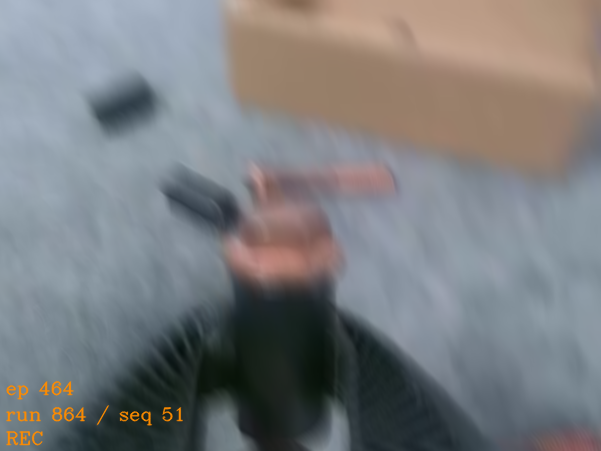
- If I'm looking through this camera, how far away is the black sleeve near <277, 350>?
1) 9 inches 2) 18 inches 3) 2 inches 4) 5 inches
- 4
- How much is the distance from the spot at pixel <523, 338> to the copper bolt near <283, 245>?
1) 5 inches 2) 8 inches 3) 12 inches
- 2
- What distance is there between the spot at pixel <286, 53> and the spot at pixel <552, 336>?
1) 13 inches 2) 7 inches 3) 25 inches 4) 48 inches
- 2
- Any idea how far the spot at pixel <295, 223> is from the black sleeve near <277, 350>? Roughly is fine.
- 1 inch
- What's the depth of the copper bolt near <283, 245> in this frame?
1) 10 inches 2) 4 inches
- 2
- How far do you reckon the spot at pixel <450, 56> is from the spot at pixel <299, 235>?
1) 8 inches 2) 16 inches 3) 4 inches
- 1
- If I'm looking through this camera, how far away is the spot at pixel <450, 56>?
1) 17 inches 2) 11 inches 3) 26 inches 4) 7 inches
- 2
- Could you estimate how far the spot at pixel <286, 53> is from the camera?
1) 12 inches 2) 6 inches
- 1
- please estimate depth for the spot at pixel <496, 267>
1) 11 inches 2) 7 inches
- 1
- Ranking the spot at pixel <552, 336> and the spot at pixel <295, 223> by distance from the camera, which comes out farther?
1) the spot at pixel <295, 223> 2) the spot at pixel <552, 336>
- 2
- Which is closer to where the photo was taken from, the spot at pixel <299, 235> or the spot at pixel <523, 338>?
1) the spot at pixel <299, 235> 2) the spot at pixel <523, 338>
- 1
